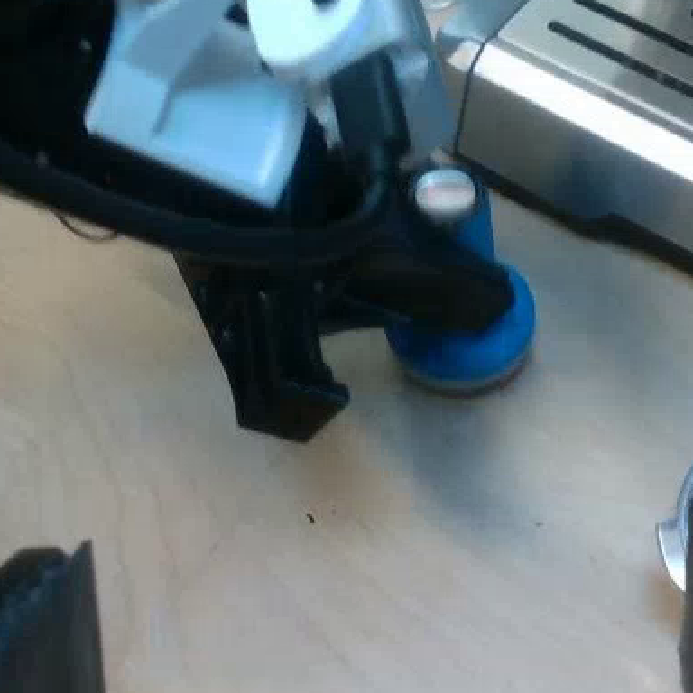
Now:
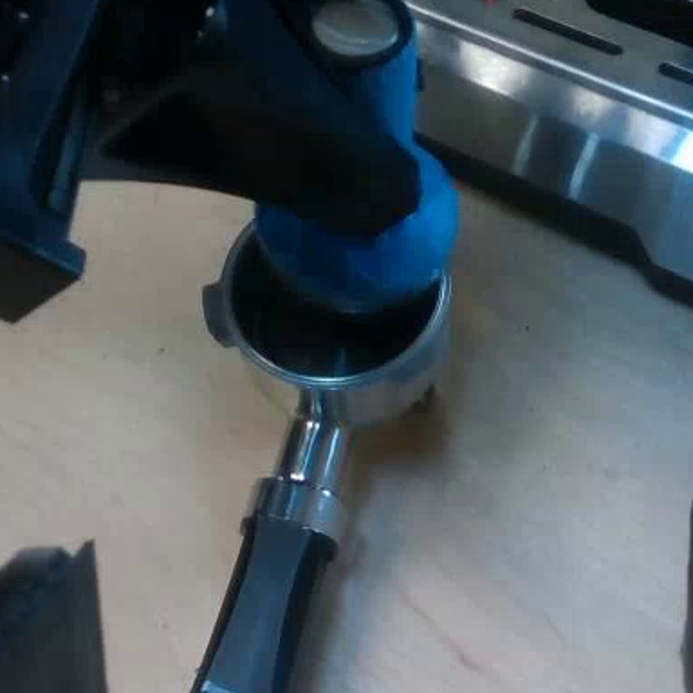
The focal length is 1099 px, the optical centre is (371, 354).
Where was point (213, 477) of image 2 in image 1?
[605, 673]
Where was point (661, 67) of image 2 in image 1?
out of view
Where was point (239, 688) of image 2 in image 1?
out of view
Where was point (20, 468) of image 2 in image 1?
[410, 642]
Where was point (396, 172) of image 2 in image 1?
moved
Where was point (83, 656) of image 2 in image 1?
on the gripper
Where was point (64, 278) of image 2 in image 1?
moved
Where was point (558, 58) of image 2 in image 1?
out of view
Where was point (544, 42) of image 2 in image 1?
out of view
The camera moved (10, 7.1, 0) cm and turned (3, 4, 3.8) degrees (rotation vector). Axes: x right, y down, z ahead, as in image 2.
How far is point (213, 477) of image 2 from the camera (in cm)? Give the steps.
Same point in image 1: (605, 673)
Lens distortion: small
With the camera's turn undone = (605, 673) rotated by (-3, -4, -3.8) degrees = (552, 718)
Shift in x = 552 - 213 = 339 px
Pixels from centre = 552 - 371 = 181 px
Depth = (focal length × move right - pixels from centre × move ahead) / shift = (1099 × 10 - 181 × 0) / 339 = (10990 - 0) / 339 = 10990 / 339 = 32.4 cm
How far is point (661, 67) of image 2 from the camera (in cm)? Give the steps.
Same point in image 1: out of view, so can't triangulate
Estimated depth ≈ 33.1 cm
